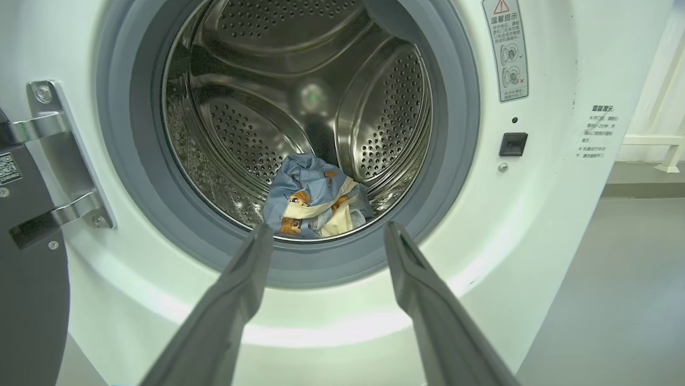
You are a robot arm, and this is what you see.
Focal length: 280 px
What's the camera depth reading for the grey gasket seen at (x=137, y=172)? Give it in metres. Answer: around 0.24 m
I want to know how far the warning sticker seen at (x=506, y=46) is from the camera. Give it in metres. Answer: around 0.21 m
Give me the depth of the spot at pixel (x=577, y=282). Give it in metres. Answer: around 0.68 m
Report the point-to-point distance between the warning sticker seen at (x=506, y=46) and the spot at pixel (x=335, y=329). Give it in metres. Answer: around 0.33 m
The spot at pixel (x=460, y=84) or the spot at pixel (x=547, y=347): which one is nearer the camera? Answer: the spot at pixel (x=460, y=84)
Please compute the straight-line distance between the grey gasket seen at (x=137, y=172) and the spot at pixel (x=547, y=347). Give it in metres. Answer: around 0.72 m
Which object has the greater depth, the spot at pixel (x=149, y=5) or the spot at pixel (x=335, y=329)? Answer: the spot at pixel (x=335, y=329)
Is the spot at pixel (x=373, y=237) at a shallower depth than the spot at pixel (x=47, y=91)? Answer yes or no. Answer: no
